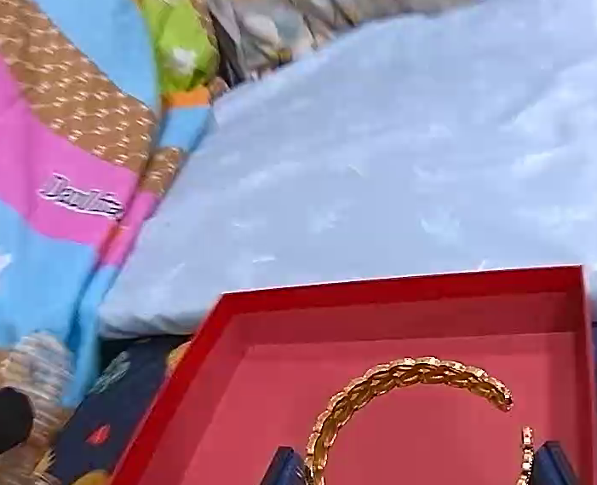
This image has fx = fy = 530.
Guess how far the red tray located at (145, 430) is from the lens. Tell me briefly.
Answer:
It's roughly 285 millimetres from the lens.
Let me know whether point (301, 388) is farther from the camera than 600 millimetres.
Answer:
No.
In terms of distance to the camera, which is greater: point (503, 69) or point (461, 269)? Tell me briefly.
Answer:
Point (503, 69), it's more distant.
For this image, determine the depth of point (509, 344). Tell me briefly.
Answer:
Roughly 291 millimetres.
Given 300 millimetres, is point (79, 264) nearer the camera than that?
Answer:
No.
